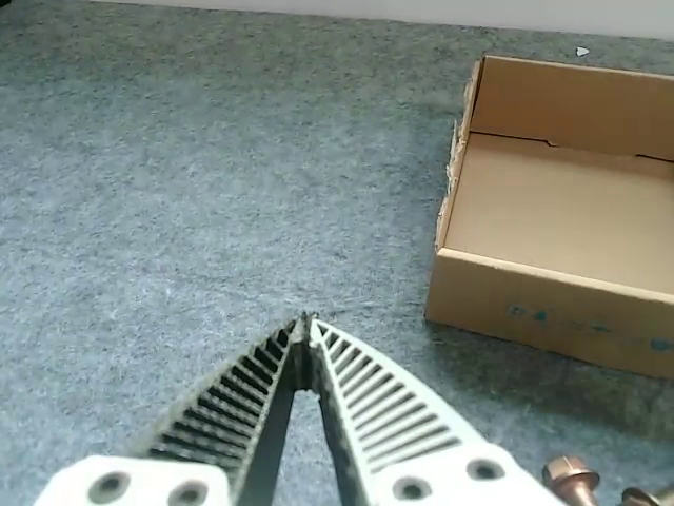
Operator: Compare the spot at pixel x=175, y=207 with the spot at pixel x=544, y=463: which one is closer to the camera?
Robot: spot at pixel x=544, y=463
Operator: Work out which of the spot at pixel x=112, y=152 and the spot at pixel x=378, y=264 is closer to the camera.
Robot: spot at pixel x=378, y=264
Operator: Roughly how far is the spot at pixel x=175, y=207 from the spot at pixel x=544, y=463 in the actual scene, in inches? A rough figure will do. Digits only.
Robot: 9
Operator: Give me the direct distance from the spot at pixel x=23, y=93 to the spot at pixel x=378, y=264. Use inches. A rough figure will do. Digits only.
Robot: 13
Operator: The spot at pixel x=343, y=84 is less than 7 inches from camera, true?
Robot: no
